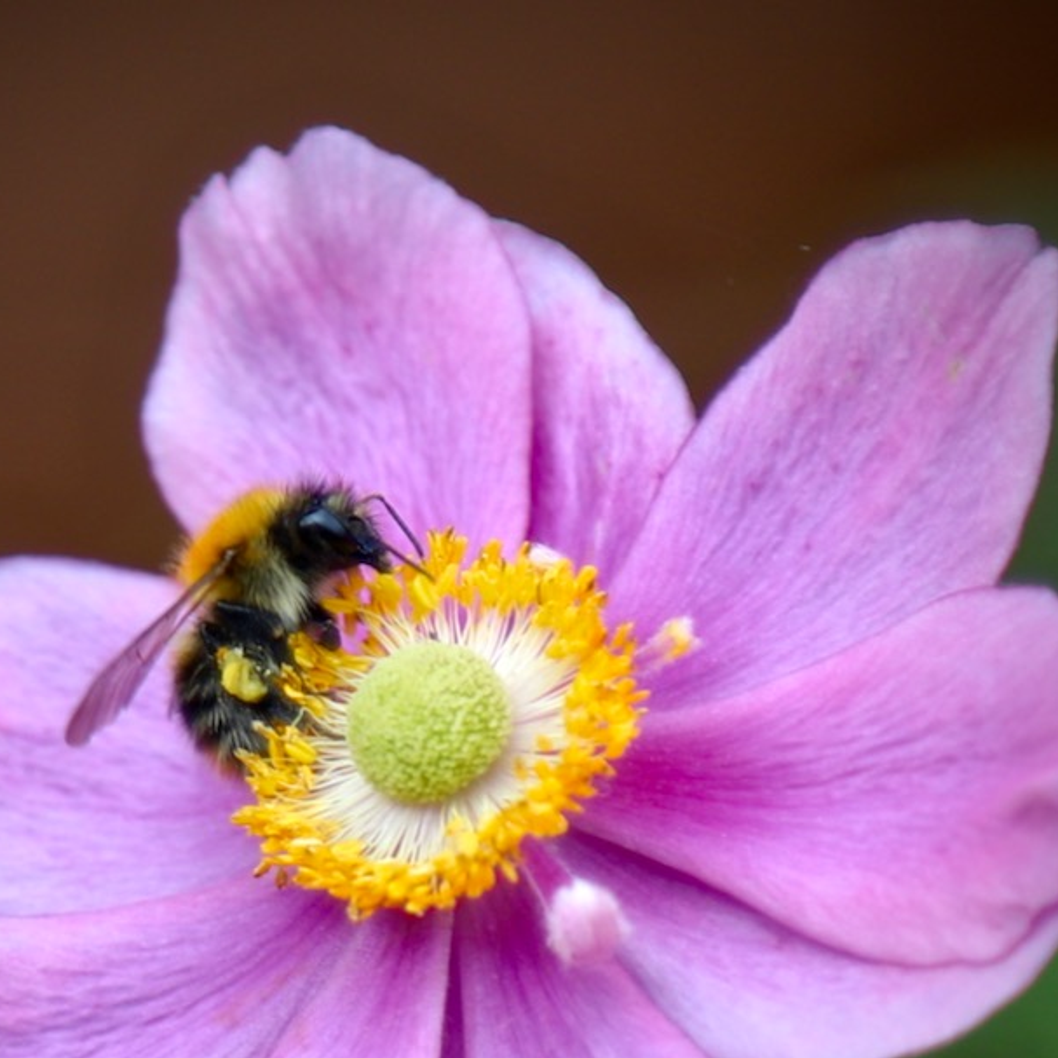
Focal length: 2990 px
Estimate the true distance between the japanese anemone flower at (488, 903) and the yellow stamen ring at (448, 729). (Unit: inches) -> 0.3 in
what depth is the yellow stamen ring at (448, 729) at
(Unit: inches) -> 5.5 in
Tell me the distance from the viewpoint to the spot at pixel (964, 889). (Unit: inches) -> 4.7 in
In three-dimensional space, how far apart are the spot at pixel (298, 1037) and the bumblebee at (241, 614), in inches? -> 0.8 in
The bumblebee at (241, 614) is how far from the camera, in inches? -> 5.4 in
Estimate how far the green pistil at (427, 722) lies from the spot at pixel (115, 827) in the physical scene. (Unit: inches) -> 0.7 in
